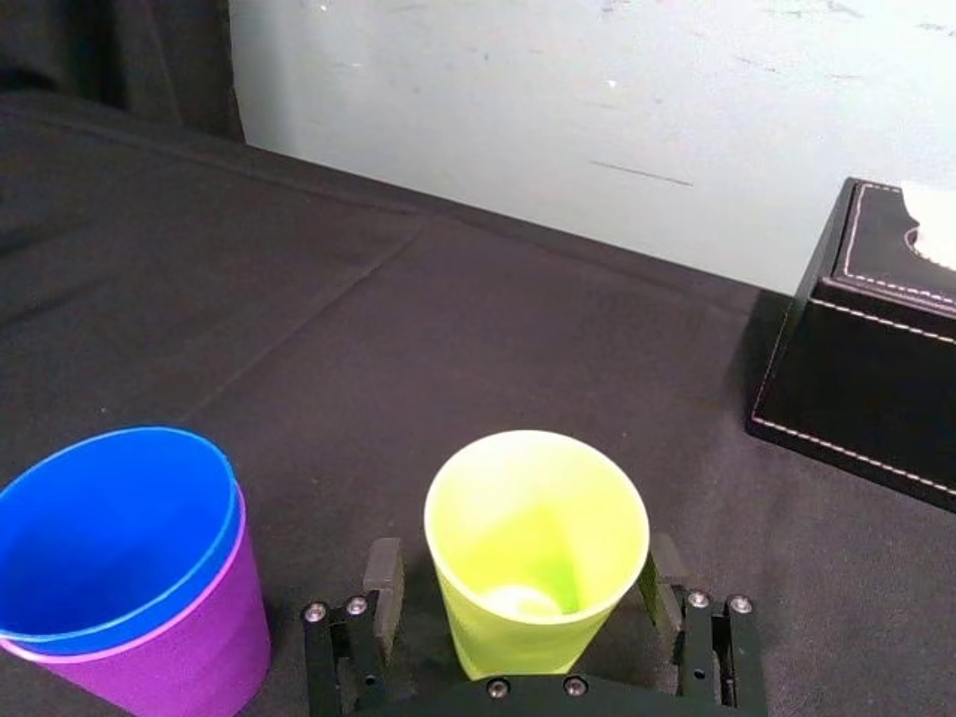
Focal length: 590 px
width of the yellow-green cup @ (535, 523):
6.1 centimeters.
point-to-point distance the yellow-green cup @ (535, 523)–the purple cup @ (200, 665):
11.1 centimeters.
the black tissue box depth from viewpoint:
26.1 centimeters.
